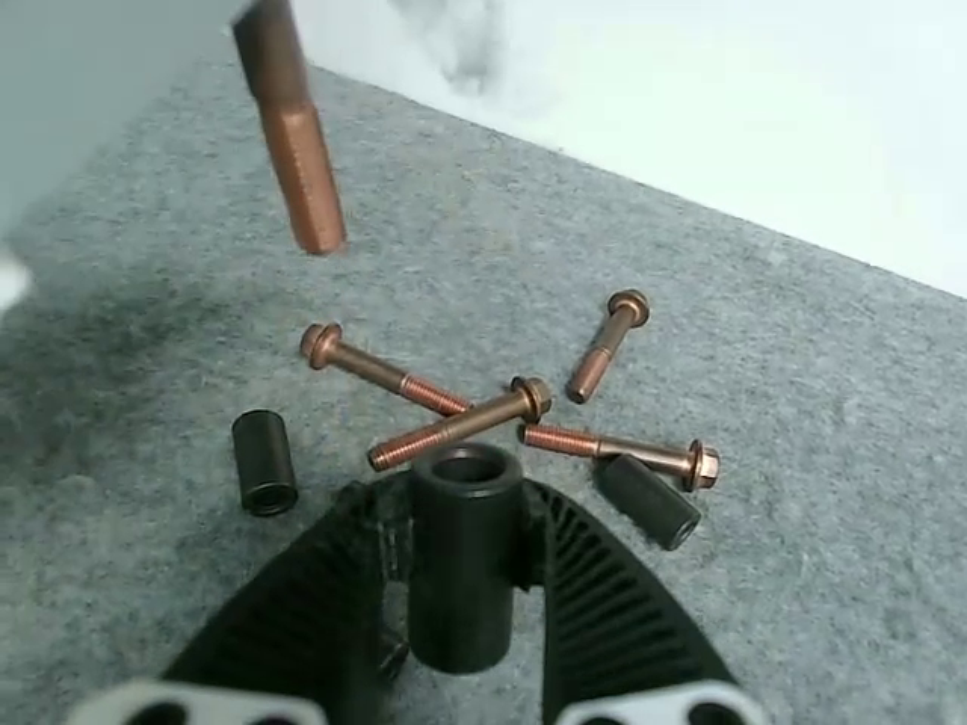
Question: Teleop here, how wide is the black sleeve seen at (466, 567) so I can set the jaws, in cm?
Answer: From the image, the width of the black sleeve seen at (466, 567) is estimated at 2.1 centimeters.

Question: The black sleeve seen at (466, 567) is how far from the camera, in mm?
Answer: The z-distance from the camera to the black sleeve seen at (466, 567) is 116 millimeters.

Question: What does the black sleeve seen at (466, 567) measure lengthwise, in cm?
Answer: The length of the black sleeve seen at (466, 567) is about 4.1 centimeters.

